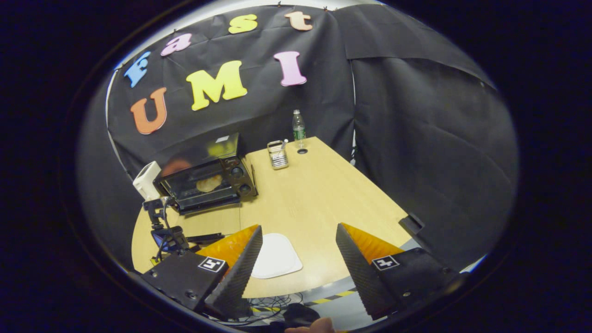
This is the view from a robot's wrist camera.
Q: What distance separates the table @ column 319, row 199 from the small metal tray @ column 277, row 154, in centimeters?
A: approximately 28.8 cm
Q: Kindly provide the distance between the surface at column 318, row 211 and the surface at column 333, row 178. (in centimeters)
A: approximately 16.4 cm
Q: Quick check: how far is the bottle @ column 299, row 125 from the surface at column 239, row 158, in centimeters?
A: approximately 42.7 cm
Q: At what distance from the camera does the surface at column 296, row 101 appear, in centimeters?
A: approximately 84.0 cm
